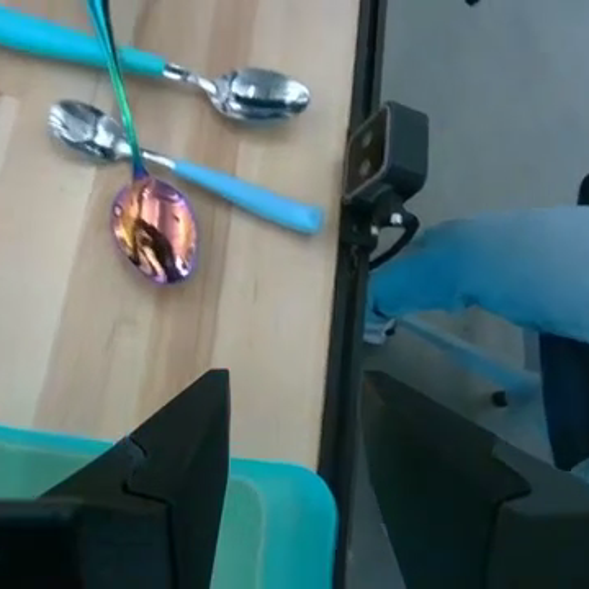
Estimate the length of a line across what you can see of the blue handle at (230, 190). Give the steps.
Actual size: about 8.5 cm
Opposite edges: (176, 170), (322, 225)
Size in the image = sqrt((322 - 176)^2 + (225 - 170)^2) = 156 px
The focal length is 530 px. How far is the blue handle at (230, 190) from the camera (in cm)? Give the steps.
Depth = focal length * actual size / size in the image = 530 * 8.5 / 156 = 28.9 cm
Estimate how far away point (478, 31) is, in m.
1.460
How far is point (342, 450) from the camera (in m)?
0.281
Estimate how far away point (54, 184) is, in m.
0.273
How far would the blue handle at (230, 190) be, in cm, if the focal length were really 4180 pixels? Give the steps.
Depth = focal length * actual size / size in the image = 4180 * 8.5 / 156 = 227.8 cm
